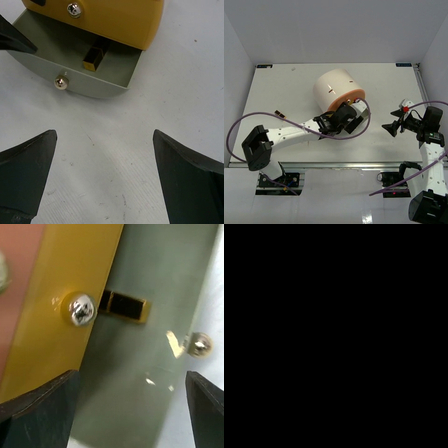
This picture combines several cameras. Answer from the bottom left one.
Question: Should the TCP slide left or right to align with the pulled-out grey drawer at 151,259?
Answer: right

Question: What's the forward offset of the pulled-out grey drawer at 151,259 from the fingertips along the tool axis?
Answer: 141 millimeters

